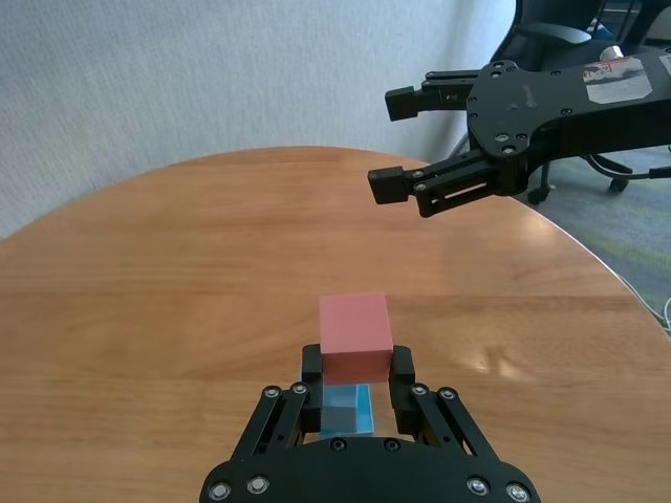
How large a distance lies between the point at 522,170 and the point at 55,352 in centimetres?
33.3

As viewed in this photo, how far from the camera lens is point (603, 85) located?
0.639 feet

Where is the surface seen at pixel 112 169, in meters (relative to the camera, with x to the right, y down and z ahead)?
(-0.253, -0.100, 0.474)

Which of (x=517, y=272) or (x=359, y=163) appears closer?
(x=517, y=272)

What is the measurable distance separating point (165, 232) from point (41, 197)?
0.14 m

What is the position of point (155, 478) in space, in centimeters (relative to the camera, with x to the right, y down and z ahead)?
(-10.1, 12.8, 23.4)

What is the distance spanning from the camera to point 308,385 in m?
0.16

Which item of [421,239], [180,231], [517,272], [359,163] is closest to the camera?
[517,272]

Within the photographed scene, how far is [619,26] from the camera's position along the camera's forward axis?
232.8 cm

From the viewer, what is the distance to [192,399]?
0.27m

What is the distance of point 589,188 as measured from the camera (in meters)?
1.62

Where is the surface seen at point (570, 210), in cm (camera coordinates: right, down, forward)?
(90.3, -17.2, 153.5)

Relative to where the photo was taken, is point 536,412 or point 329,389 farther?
point 536,412

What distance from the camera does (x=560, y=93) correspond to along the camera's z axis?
0.20m

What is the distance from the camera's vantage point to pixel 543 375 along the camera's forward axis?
266mm

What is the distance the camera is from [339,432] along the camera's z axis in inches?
8.49

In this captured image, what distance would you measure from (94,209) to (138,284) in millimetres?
139

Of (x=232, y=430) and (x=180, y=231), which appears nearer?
(x=232, y=430)

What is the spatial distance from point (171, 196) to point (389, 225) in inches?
9.16

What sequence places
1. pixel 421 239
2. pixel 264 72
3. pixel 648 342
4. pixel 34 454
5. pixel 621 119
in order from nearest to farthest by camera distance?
pixel 621 119
pixel 34 454
pixel 648 342
pixel 421 239
pixel 264 72

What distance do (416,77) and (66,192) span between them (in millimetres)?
1009

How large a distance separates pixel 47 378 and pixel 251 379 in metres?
0.14

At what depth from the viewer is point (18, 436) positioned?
25.7 cm
